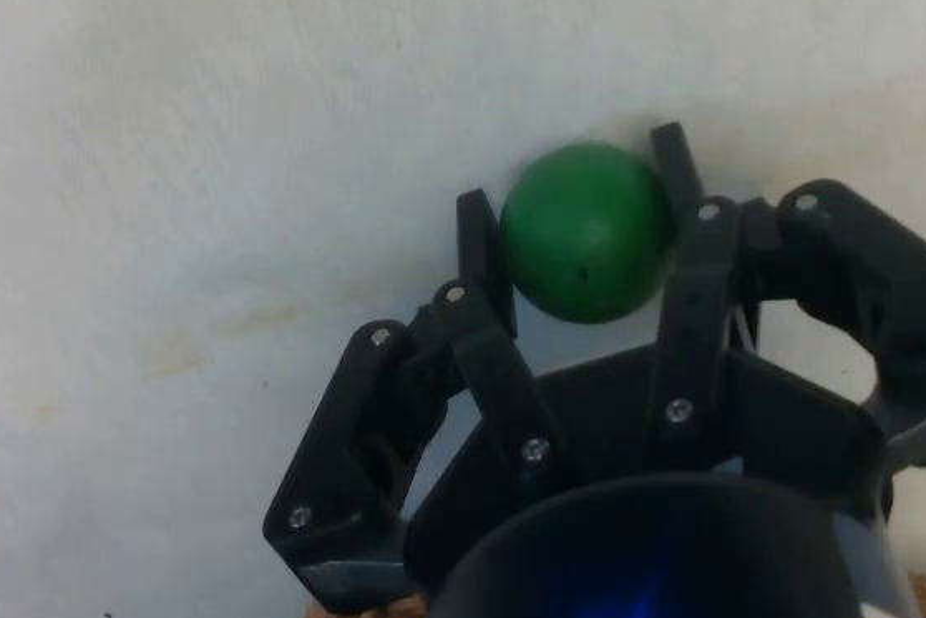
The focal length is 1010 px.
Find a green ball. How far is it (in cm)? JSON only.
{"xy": [586, 233], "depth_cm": 22.5}
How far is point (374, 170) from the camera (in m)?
0.267
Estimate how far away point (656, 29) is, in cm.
23.9
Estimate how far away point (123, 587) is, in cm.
36.1
